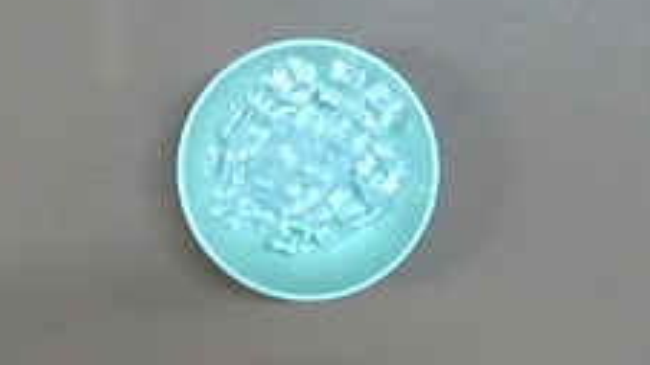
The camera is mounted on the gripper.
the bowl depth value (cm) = 60.0
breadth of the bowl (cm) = 13.6
